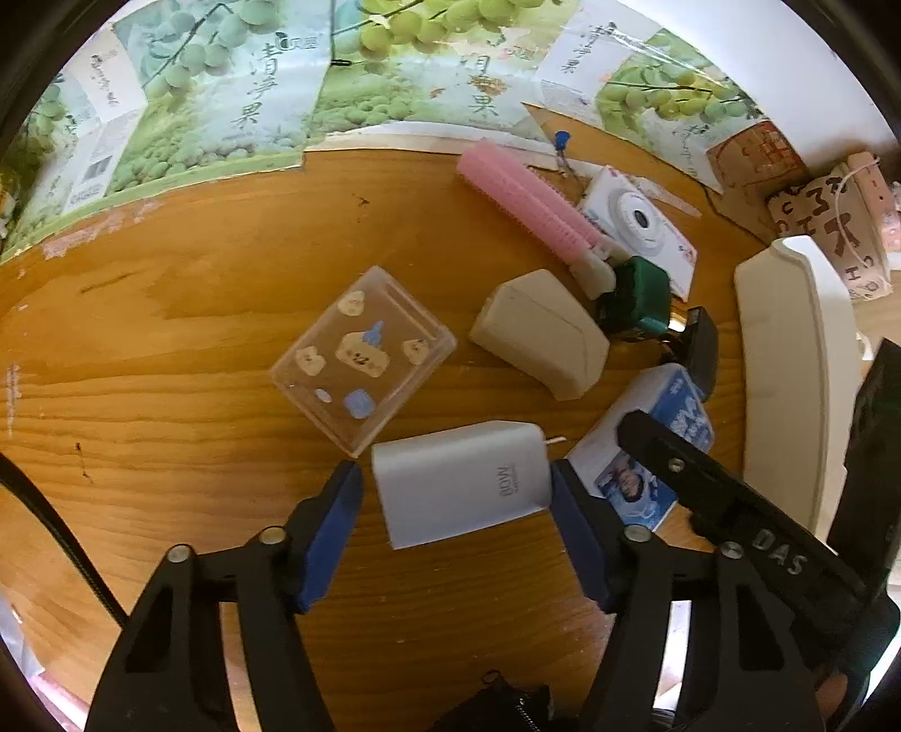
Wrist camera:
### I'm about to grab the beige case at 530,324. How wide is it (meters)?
0.042 m

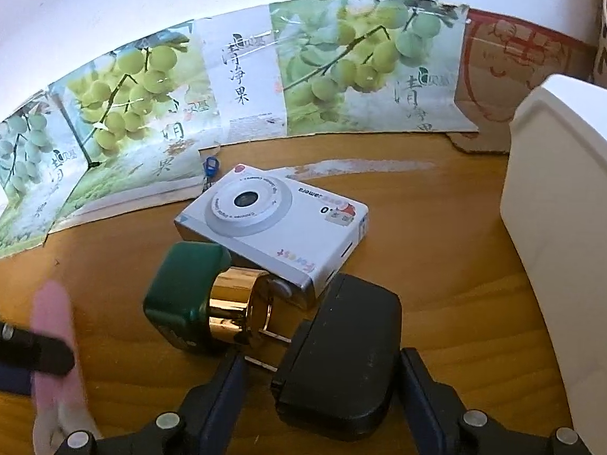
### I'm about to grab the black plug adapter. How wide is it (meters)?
0.037 m

